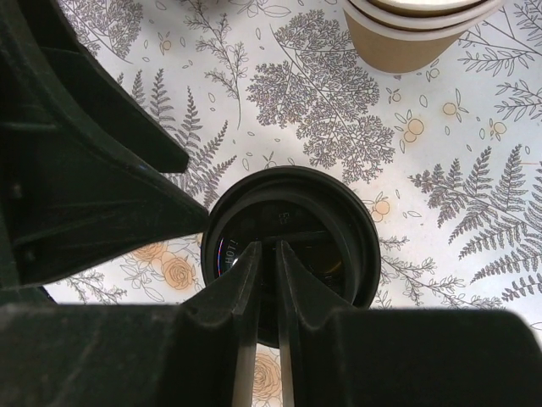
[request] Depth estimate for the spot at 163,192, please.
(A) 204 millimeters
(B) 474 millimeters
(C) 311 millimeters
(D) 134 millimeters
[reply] D
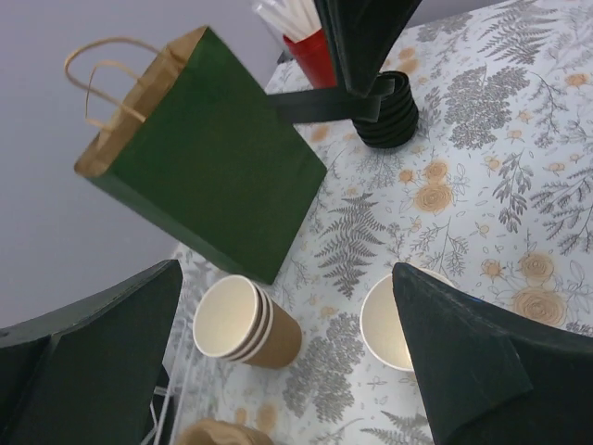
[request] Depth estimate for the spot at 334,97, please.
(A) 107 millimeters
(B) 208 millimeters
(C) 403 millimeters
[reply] B
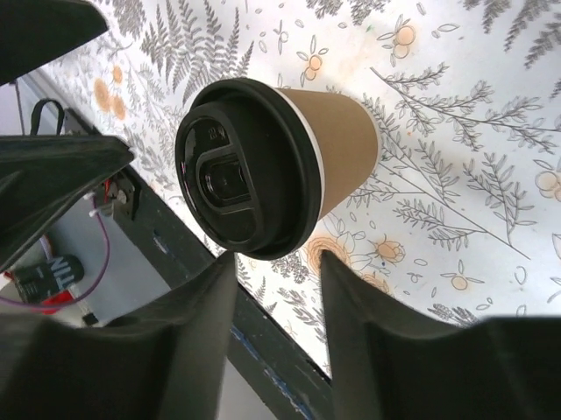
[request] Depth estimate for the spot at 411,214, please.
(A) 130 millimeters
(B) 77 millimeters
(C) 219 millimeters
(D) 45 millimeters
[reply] C
